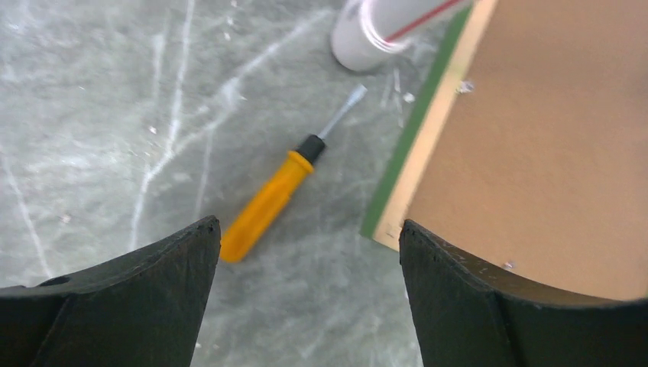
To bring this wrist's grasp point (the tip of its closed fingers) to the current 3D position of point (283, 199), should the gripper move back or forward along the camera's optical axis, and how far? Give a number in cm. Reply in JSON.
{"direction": "forward", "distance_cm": 4.2}

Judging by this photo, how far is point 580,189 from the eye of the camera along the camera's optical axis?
28.1 centimetres

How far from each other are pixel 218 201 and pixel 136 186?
0.043 m

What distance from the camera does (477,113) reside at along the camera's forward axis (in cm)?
23.9

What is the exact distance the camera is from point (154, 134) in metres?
0.178

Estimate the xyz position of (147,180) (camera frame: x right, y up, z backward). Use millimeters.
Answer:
(-95, 3, -178)

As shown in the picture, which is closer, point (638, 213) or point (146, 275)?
point (146, 275)

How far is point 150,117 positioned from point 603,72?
0.360 meters

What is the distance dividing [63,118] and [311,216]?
0.143 meters

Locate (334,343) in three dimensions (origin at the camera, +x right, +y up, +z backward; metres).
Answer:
(0.008, -0.107, -0.223)

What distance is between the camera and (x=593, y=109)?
0.925ft

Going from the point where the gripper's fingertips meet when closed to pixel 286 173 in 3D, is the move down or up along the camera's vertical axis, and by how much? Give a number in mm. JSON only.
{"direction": "up", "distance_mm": 24}

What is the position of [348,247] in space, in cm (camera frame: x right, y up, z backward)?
(1.7, -4.1, -22.2)

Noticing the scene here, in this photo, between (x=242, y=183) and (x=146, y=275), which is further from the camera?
(x=242, y=183)

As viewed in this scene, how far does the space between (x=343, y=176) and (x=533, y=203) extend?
0.535 feet

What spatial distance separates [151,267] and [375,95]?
0.580 feet

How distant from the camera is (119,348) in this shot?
76 millimetres

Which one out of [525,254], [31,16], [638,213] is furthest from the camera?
[638,213]

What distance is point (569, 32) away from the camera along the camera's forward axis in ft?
0.886

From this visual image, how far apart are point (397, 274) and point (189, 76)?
0.612ft

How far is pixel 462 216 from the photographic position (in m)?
0.239

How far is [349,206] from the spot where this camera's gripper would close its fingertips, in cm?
7.5

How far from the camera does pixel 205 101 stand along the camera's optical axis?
0.610 feet

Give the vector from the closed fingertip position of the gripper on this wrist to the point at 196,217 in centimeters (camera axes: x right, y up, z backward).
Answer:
(-6.6, -0.1, -3.9)

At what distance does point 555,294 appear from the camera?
0.222 feet

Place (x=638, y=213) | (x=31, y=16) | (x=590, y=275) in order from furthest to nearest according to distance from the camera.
(x=638, y=213) → (x=590, y=275) → (x=31, y=16)
